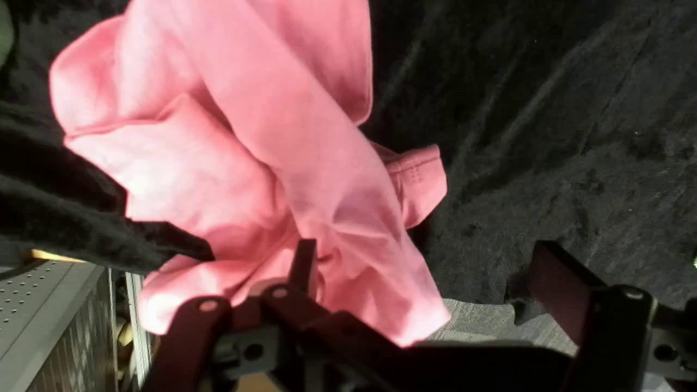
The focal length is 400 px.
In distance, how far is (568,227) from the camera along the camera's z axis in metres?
0.244

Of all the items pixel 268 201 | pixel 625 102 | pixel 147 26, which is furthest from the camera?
pixel 625 102

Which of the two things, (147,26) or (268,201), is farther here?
(268,201)

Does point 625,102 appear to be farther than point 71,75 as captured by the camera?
Yes

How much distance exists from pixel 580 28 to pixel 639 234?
0.145 meters

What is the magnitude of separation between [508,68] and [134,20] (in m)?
0.160

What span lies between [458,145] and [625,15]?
9.2 cm

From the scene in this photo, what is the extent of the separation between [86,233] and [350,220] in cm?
14.8

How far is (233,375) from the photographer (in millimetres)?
112

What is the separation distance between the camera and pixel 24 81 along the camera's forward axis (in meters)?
0.174

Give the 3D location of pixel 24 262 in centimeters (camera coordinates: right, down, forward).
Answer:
(-18.6, 3.7, 22.8)

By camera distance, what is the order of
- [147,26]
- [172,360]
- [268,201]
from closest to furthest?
1. [172,360]
2. [147,26]
3. [268,201]

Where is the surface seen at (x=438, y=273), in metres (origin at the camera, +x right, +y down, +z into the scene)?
(0.056, 0.048, 0.256)

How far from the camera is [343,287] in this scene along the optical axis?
0.187 metres

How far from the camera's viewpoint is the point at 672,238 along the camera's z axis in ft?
0.840

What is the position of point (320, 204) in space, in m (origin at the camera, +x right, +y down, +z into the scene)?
(-0.012, 0.002, 0.164)

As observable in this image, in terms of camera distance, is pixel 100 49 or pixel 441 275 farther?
pixel 441 275

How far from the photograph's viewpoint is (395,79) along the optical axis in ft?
0.615

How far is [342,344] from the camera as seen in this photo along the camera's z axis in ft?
0.284

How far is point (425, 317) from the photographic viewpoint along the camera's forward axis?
18.6cm

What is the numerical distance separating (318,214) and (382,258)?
1.37 inches

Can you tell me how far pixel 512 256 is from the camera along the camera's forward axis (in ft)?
0.833
